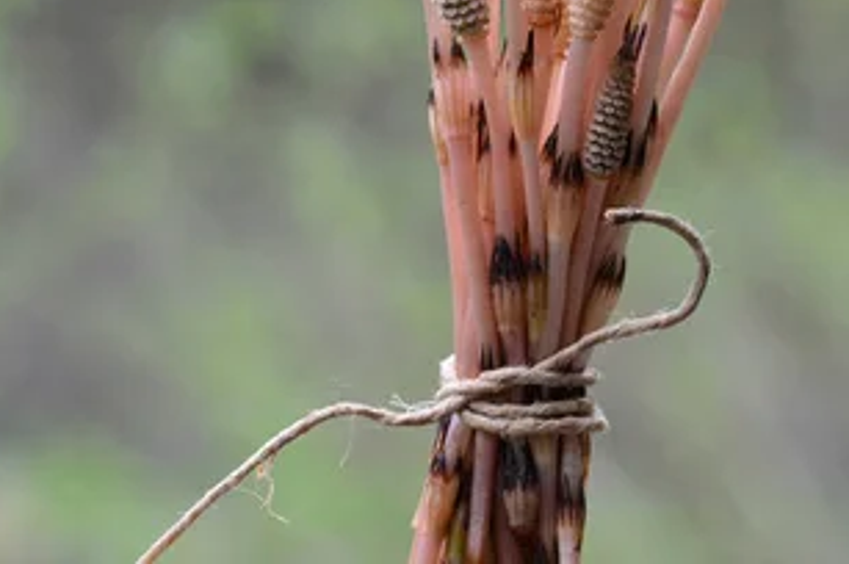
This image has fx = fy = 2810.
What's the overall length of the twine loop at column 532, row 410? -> close to 3.7 cm
